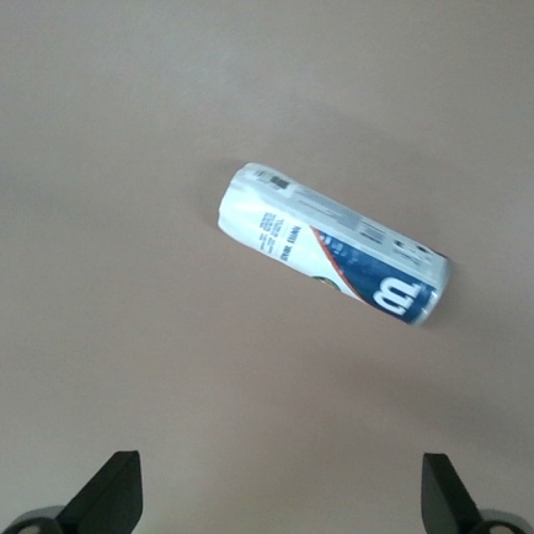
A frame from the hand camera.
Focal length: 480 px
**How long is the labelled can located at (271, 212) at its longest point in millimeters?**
about 214 mm

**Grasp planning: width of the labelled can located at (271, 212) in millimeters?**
about 72 mm

